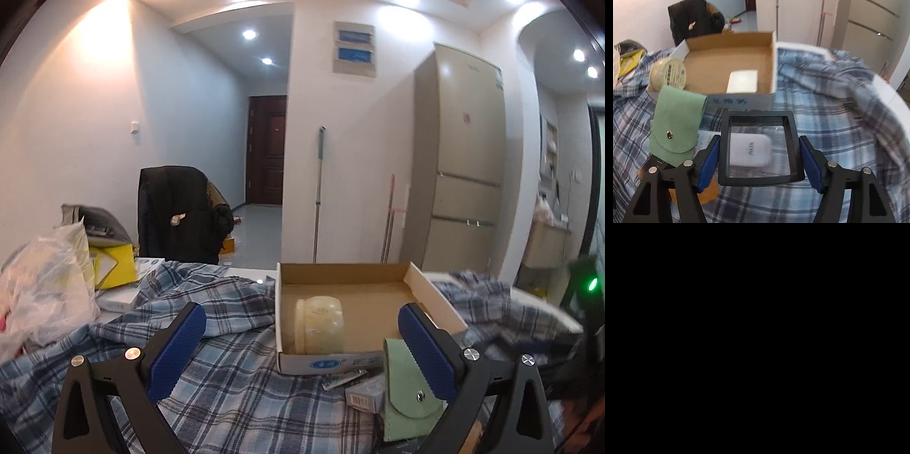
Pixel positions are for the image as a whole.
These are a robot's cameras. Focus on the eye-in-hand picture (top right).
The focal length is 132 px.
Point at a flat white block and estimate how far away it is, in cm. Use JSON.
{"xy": [743, 80], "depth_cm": 20.3}
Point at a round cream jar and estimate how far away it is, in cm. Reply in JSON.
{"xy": [668, 76], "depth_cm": 18.0}
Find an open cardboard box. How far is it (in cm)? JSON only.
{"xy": [729, 66], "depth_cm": 25.8}
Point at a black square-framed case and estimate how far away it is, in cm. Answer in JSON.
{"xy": [760, 150], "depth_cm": 13.9}
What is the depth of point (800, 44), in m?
0.33
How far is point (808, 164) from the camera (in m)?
0.08
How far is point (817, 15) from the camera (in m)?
1.12
